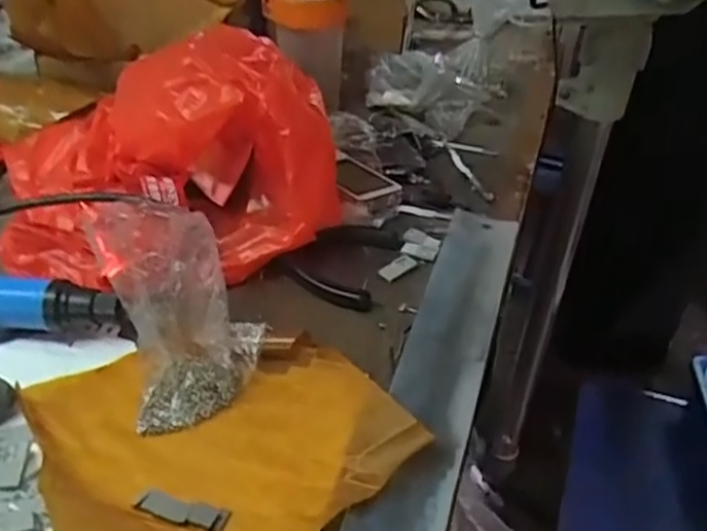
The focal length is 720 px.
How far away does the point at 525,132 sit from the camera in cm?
79.9

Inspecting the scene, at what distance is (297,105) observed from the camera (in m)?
0.551

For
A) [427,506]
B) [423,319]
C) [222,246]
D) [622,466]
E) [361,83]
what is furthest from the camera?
[622,466]

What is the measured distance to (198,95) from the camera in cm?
53.9

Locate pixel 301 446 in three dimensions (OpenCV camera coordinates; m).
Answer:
(-0.031, 0.105, 0.418)

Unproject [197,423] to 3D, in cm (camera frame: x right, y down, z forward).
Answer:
(-9.4, 9.5, 43.0)

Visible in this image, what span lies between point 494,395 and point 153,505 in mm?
973

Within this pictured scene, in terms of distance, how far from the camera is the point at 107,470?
40.0 cm

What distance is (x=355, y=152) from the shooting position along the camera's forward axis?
677mm

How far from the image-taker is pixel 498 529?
0.999 m

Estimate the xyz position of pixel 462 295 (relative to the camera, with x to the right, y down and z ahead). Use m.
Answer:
(0.078, 0.022, 0.525)

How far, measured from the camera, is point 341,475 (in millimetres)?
393

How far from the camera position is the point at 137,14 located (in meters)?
0.837

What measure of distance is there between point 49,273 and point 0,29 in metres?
0.502

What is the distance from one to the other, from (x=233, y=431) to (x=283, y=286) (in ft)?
0.471

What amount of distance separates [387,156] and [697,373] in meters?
0.760

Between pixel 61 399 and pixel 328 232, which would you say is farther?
pixel 328 232

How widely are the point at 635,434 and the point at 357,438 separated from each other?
88.1 cm

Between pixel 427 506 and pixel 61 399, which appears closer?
pixel 427 506

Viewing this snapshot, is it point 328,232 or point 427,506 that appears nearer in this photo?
point 427,506

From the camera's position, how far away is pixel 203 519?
14.59 inches

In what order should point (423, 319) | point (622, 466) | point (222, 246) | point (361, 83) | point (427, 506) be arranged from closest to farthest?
1. point (427, 506)
2. point (423, 319)
3. point (222, 246)
4. point (361, 83)
5. point (622, 466)

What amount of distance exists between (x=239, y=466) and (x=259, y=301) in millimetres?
164
